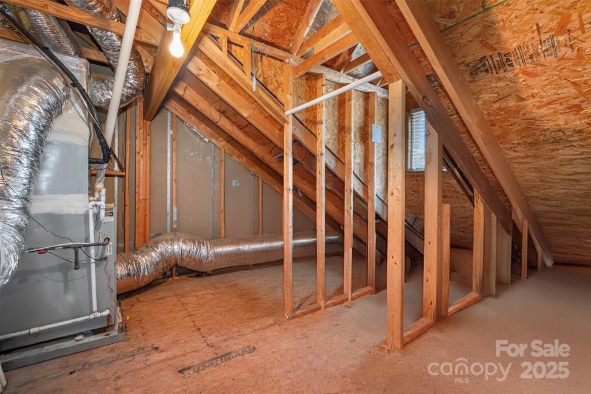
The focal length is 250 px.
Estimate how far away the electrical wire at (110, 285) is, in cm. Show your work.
Edge pixels: (107, 256), (110, 307)
Real size: about 38.9 cm
Size in the image = sqrt((110 - 107)^2 + (307 - 256)^2) = 51 px
Distance from the camera = focal length * real size / size in the image = 250 * 38.9 / 51 = 190.7 cm
